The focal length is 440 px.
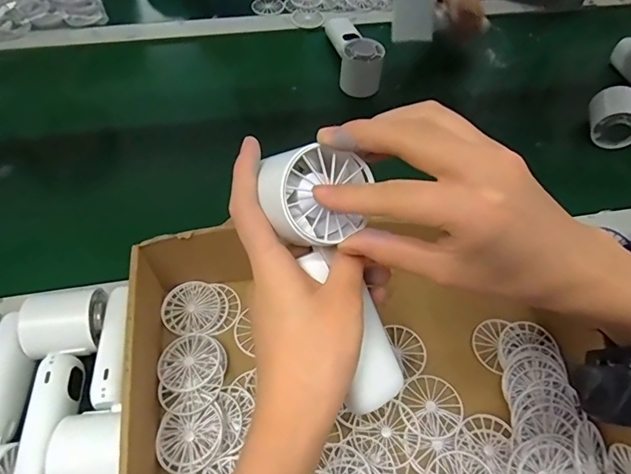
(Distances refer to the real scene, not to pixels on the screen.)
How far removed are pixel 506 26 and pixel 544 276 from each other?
73.1cm

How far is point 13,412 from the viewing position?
0.333 metres

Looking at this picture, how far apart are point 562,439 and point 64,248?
2.988ft

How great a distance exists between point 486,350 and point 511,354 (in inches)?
0.88

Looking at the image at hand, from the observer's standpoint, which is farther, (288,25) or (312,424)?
(288,25)

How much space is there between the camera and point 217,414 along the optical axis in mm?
337

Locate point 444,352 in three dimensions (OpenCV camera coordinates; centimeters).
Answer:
(11.3, 10.1, 38.7)

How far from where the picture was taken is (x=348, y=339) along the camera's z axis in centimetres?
22.1

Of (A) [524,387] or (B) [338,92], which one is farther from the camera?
(B) [338,92]

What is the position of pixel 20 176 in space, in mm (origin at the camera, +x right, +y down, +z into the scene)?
(-564, -116, 855)

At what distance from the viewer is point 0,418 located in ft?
1.062

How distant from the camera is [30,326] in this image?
13.77 inches

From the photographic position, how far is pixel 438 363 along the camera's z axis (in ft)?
1.244

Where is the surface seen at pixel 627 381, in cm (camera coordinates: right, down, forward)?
(16.4, 7.6, 23.1)

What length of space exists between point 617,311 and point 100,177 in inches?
36.87

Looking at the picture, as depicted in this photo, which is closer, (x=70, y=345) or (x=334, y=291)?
(x=334, y=291)

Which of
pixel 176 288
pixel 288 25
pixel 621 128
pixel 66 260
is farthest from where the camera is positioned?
pixel 66 260

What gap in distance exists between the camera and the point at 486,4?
2.540 feet

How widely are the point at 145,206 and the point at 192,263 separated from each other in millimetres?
644

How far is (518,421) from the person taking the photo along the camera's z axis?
0.339 m

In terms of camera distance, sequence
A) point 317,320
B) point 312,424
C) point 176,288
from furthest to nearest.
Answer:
1. point 176,288
2. point 317,320
3. point 312,424

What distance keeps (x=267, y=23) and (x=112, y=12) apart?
30.1cm

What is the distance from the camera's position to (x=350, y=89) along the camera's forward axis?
1.972 feet
